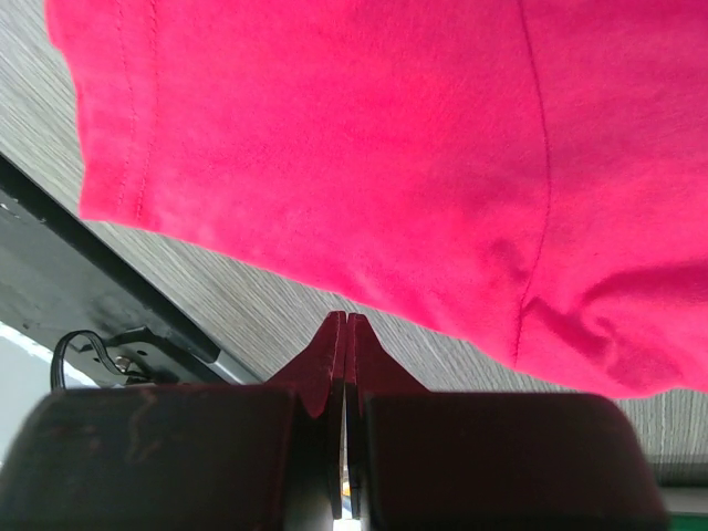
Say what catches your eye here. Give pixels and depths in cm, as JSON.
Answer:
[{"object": "sleeve", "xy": [365, 144], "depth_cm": 13.4}]

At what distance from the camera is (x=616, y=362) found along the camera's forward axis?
178 millimetres

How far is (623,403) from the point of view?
0.239 meters

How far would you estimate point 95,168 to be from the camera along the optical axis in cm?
15.3

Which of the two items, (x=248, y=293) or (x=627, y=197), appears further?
(x=248, y=293)

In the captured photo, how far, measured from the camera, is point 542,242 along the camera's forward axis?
14.9 cm

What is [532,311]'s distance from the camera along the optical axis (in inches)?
6.76

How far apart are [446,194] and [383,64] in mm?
48

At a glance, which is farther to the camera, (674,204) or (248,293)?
(248,293)

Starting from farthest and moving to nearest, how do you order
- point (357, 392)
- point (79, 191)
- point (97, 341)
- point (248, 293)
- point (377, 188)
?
point (97, 341), point (248, 293), point (79, 191), point (377, 188), point (357, 392)

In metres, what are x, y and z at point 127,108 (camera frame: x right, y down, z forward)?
(-0.072, -0.050, 0.136)

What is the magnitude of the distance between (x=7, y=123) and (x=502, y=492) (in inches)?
7.66

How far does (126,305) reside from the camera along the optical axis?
0.232 metres

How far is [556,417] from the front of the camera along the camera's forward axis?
0.033 meters

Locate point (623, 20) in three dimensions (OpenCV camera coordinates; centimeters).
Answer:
(6.2, -5.7, 10.0)

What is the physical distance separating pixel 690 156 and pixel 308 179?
0.113 metres

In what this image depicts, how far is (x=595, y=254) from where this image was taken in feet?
0.483

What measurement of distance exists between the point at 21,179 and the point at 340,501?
0.185 m
